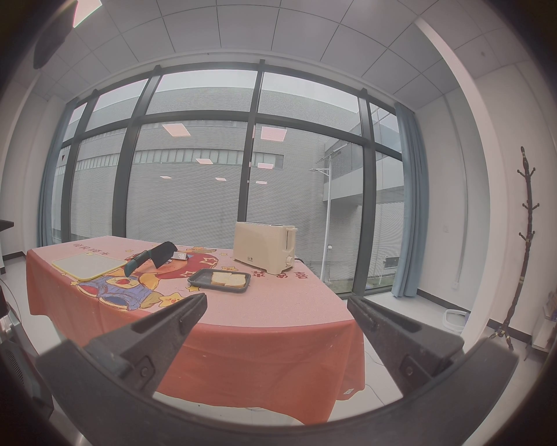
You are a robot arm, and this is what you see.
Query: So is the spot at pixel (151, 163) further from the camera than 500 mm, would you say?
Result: Yes
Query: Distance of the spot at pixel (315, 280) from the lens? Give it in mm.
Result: 454 mm or so.
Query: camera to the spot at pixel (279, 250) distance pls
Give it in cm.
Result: Roughly 49.2 cm.
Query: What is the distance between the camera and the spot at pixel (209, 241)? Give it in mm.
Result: I'd say 1462 mm.
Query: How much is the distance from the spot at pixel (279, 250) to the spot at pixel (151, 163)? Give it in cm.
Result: It comes to 180.7 cm.
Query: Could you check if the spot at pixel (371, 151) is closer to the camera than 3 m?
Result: Yes
